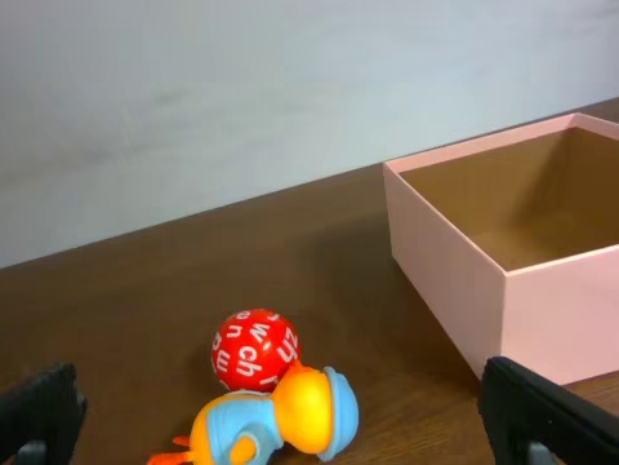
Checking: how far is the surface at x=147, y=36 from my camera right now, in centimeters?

The surface at x=147, y=36 sits 51.5 centimeters from the camera.

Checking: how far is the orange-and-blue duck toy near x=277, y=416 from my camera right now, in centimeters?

The orange-and-blue duck toy near x=277, y=416 sits 25.0 centimeters from the camera.

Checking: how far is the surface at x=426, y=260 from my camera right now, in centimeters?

The surface at x=426, y=260 sits 33.8 centimeters from the camera.

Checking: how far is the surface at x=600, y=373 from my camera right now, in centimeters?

The surface at x=600, y=373 sits 28.0 centimeters from the camera.

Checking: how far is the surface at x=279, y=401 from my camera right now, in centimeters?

The surface at x=279, y=401 sits 25.4 centimeters from the camera.

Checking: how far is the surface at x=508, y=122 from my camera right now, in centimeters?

The surface at x=508, y=122 sits 68.7 centimeters from the camera.

